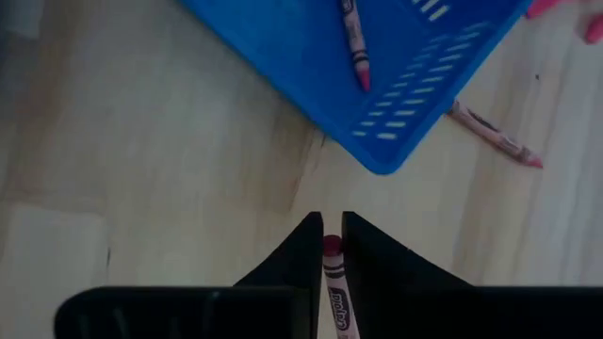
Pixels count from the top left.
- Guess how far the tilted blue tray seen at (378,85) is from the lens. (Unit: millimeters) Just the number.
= 176
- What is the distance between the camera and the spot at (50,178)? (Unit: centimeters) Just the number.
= 14.9
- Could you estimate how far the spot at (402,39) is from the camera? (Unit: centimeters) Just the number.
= 17.8
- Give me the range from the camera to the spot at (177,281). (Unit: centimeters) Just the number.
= 16.3
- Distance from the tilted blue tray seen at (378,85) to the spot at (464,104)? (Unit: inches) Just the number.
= 2.4
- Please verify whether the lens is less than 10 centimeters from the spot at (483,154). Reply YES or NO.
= NO.
